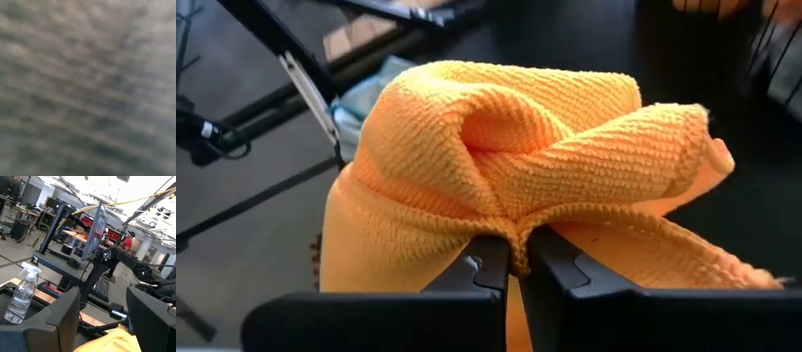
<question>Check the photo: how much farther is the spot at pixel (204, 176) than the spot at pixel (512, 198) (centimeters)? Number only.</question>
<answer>176</answer>
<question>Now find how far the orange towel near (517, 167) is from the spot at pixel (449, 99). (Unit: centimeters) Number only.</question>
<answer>3</answer>
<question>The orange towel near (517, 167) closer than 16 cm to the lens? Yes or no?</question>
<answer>yes</answer>
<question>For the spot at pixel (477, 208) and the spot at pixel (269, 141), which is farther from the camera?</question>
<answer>spot at pixel (269, 141)</answer>
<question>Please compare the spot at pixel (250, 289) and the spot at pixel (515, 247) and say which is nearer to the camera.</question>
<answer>spot at pixel (515, 247)</answer>
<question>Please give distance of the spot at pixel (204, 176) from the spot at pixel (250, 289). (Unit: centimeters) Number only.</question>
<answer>88</answer>
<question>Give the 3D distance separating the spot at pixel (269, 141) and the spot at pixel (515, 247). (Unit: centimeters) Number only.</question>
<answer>218</answer>
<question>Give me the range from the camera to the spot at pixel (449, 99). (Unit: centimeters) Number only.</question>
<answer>9</answer>
